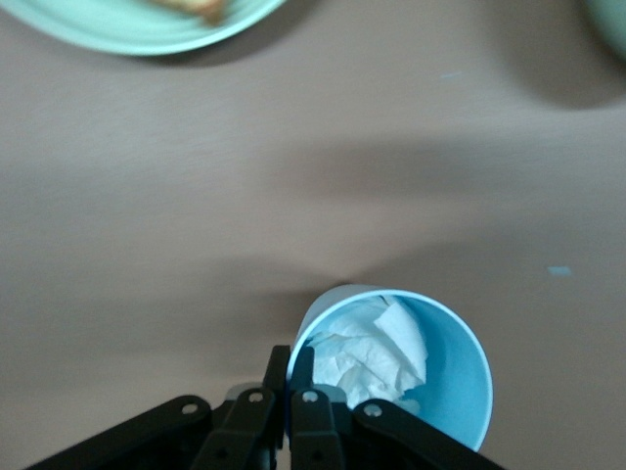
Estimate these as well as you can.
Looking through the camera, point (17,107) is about 205 mm away.
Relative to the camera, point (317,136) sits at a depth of 211 mm.
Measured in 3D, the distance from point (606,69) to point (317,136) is 162 mm.
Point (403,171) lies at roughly 217 mm from the camera.
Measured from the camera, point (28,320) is 233 mm away.
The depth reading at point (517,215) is 224 mm.
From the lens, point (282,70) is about 203 mm away.
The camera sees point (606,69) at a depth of 206 mm.
